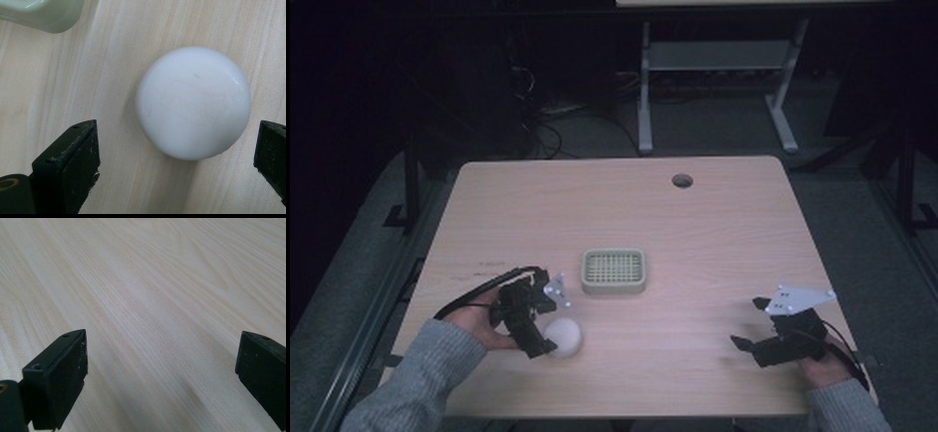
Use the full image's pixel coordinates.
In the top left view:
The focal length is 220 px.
- Hey, how wide's the white ball at x=193, y=103?
[1] 0.118 m
[2] 0.061 m
- [2]
